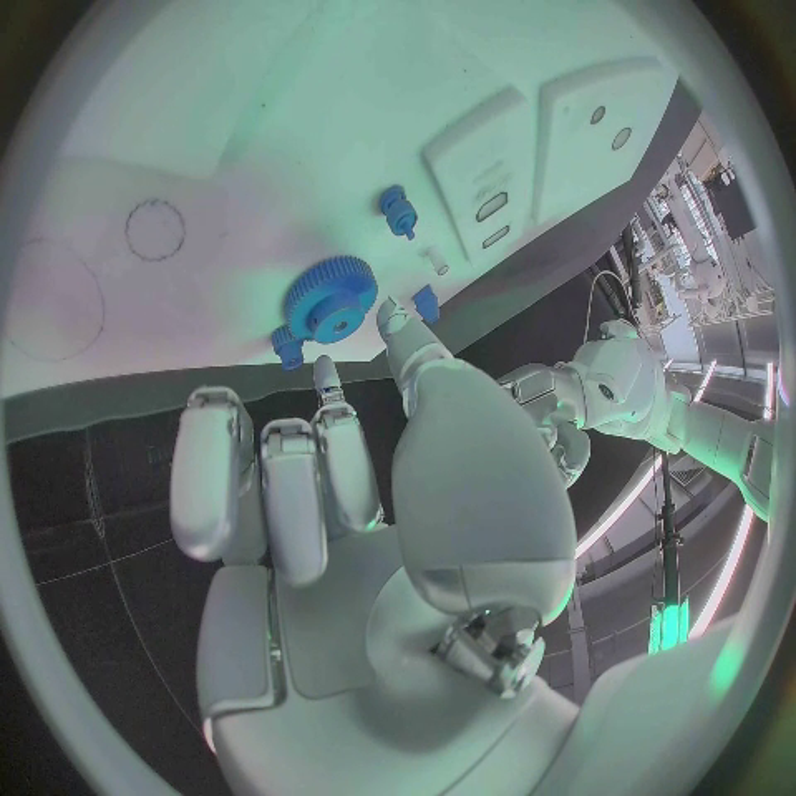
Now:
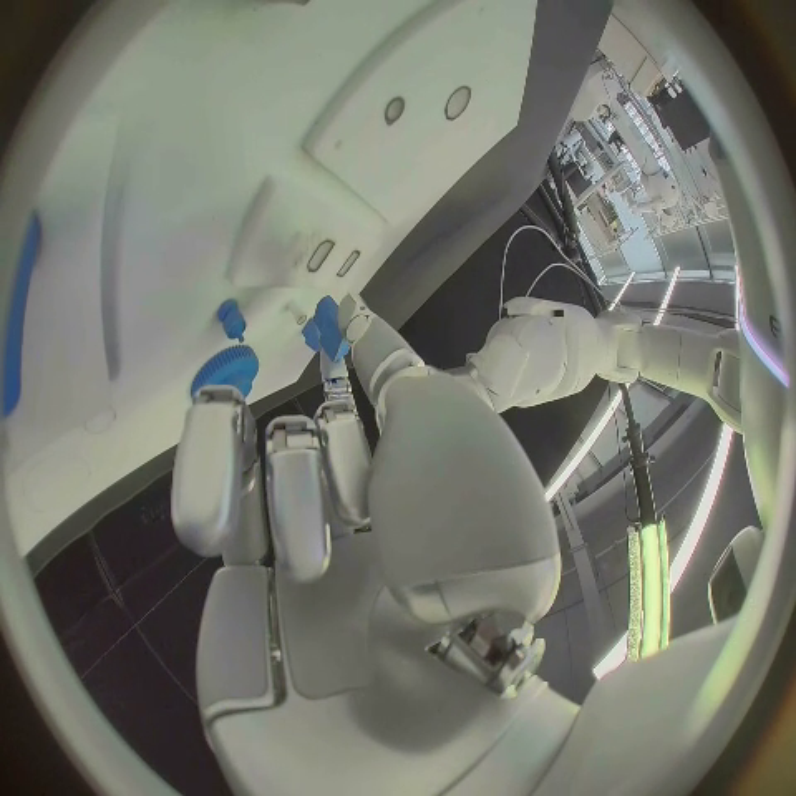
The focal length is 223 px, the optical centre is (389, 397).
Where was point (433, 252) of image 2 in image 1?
[528, 278]
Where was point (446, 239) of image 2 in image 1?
[542, 269]
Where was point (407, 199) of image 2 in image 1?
[555, 203]
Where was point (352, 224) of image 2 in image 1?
[524, 196]
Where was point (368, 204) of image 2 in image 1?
[541, 185]
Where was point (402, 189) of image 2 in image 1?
[560, 190]
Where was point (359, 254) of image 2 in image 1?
[508, 233]
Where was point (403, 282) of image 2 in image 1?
[495, 298]
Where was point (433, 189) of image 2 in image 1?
[569, 207]
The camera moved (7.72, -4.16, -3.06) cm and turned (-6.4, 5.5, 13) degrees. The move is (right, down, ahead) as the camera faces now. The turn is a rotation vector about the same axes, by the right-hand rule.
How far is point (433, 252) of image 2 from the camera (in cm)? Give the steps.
Same point in image 1: (528, 278)
Lens distortion: too large to triangulate
Depth ≈ 31.9 cm
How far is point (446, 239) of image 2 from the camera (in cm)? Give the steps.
Same point in image 1: (542, 269)
Lens distortion: too large to triangulate
Depth ≈ 30.8 cm
